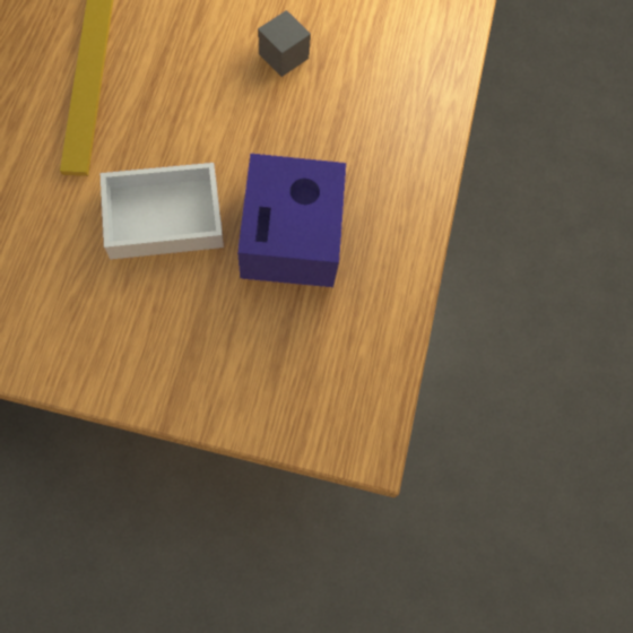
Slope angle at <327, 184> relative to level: 0 deg
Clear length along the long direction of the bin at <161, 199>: 0.100 metres
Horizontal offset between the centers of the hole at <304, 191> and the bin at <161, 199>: 0.137 metres
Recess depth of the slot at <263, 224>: 0.021 metres
